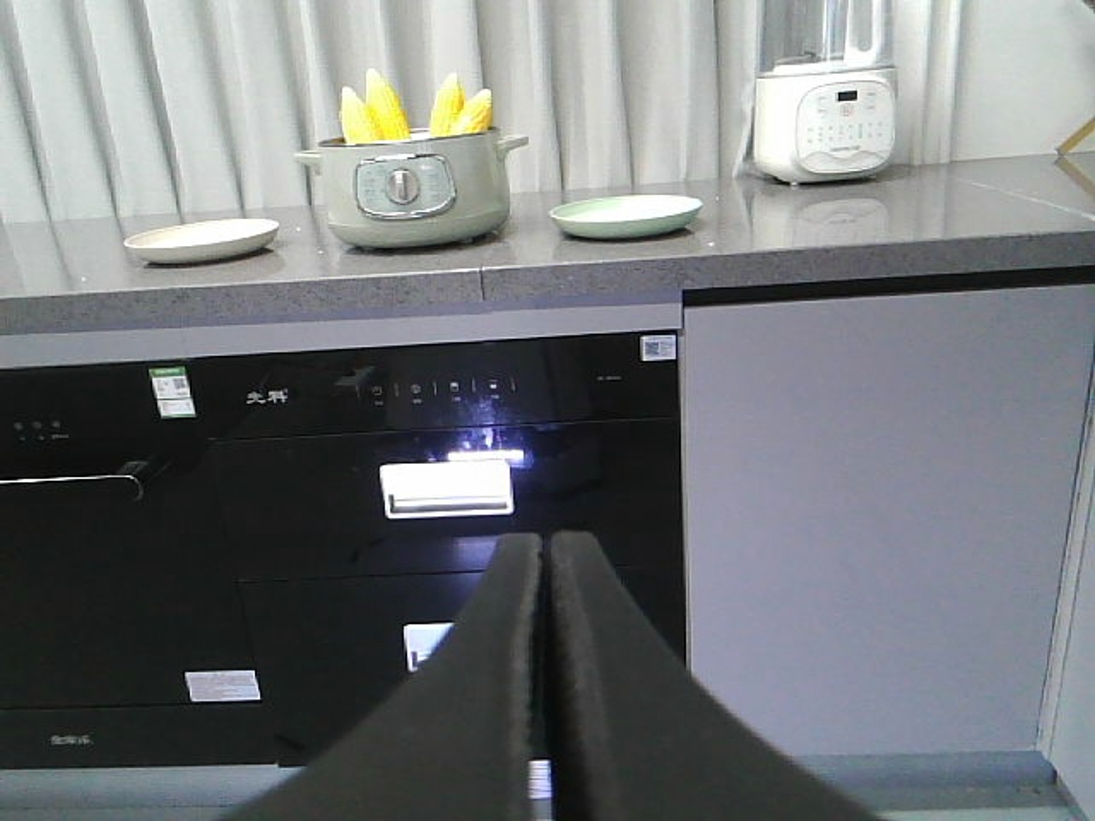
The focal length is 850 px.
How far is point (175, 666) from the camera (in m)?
1.253
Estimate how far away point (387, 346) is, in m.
1.002
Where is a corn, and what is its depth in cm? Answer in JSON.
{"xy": [450, 94], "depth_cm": 117.3}
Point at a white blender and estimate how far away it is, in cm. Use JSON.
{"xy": [827, 81], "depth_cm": 126.8}
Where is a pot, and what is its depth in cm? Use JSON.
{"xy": [423, 189], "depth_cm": 101.3}
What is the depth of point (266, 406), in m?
1.039
